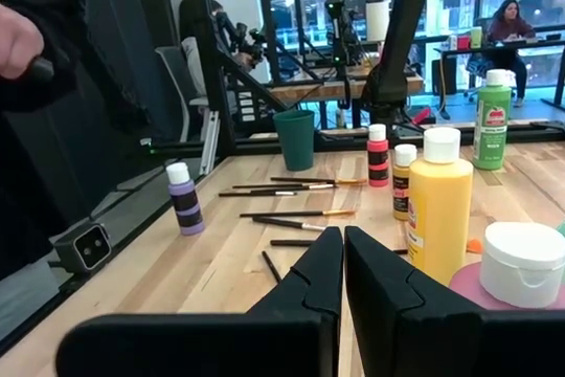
Input: From the camera's spot, on which side of the white cap at (442, 136) should I tell someone to look for the purple bottle at (182, 184), right or left?
Output: left
Input: If the white cap at (442, 136) and the purple bottle at (182, 184) were lined up directly in front of the lens without changing how far each is from it, which would stay fully visible, the purple bottle at (182, 184) or the white cap at (442, 136)?
Output: the white cap
Input: After turning this image 90 degrees to the right, is the purple bottle at (182, 184) in the bottom or top half?
Output: top
Input: Suppose a radar at the camera lens pinged once. Would the echo off the white cap at (442, 136) arrive after the echo off the purple bottle at (182, 184)?
Output: no
